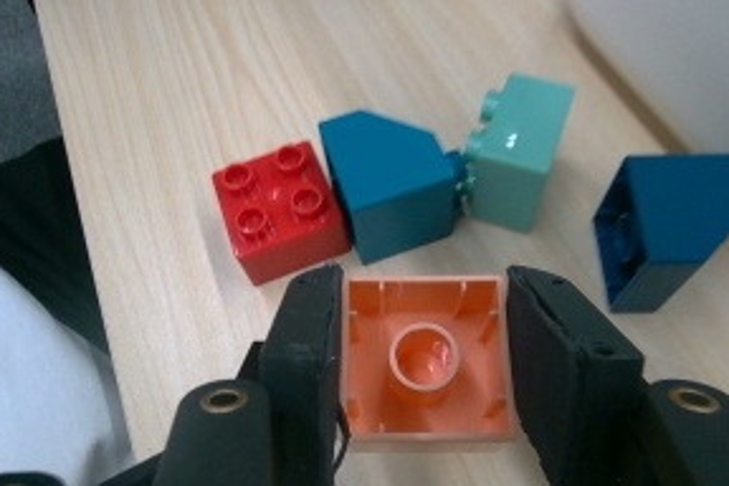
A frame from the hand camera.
(1) If the light green brick at (517, 148) had been mistakenly moved to exactly where the dark teal sloped brick at (386, 183) is, which way would it need to go back in the image, left or right?
Solution: right
(2) Suppose two grippers wait at opposite side edges of the image. Which one, right or left, has the longer reach to the light green brick at (517, 148)?
Solution: left
(3) Trimming the picture from its left side, which would disappear sooner: the red brick at (277, 211) or the orange brick at (423, 360)?
Solution: the red brick
